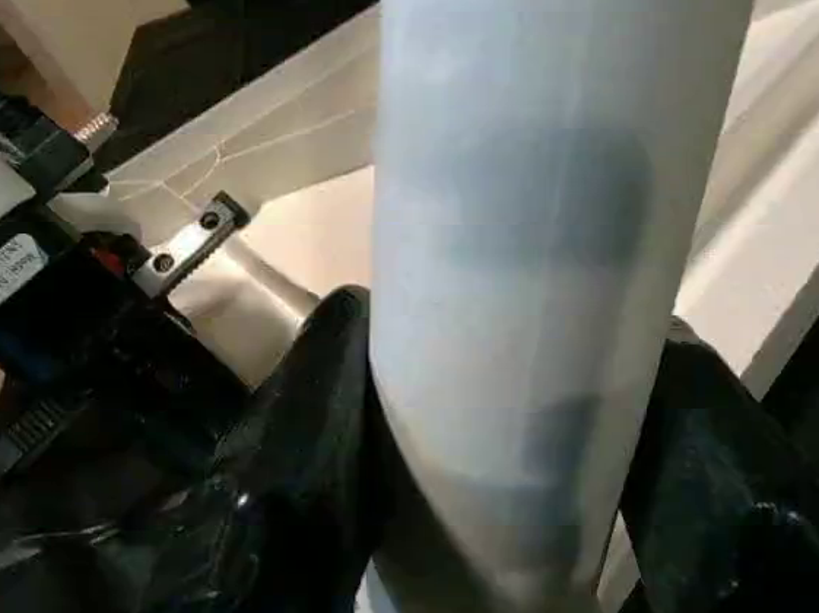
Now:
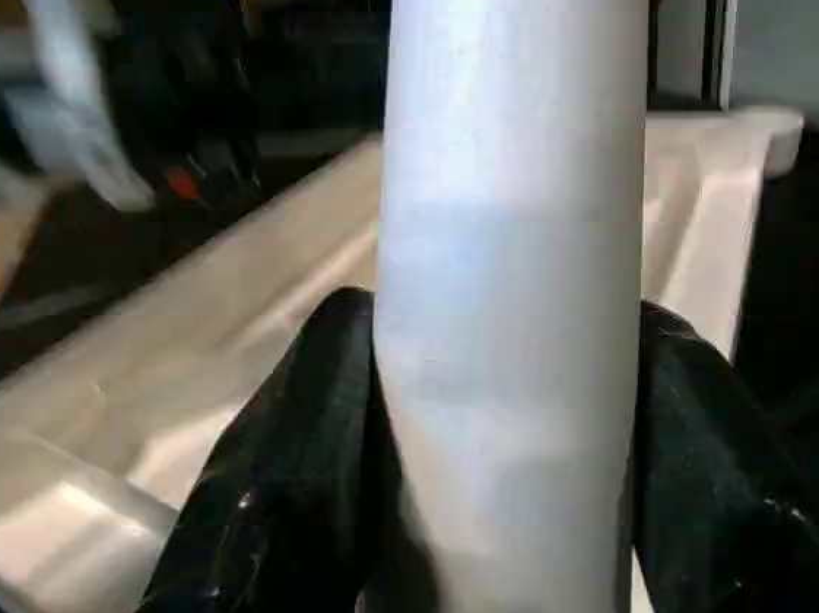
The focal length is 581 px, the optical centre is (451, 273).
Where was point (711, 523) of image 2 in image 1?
on the gripper
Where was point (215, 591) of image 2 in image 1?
on the gripper
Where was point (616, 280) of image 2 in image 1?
moved
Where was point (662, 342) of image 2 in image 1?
on the gripper
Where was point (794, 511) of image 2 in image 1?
on the gripper
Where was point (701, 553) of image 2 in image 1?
on the gripper
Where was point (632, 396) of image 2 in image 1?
on the gripper
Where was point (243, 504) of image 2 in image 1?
on the gripper
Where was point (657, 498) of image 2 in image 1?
on the gripper
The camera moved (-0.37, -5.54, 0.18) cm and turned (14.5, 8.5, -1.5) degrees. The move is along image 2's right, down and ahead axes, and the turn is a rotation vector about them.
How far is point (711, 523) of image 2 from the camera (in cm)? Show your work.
In image 1: it moves with the camera, so can't triangulate
Depth: about 6.5 cm
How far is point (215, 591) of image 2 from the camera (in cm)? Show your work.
In image 1: it moves with the camera, so can't triangulate
Depth: about 4.9 cm
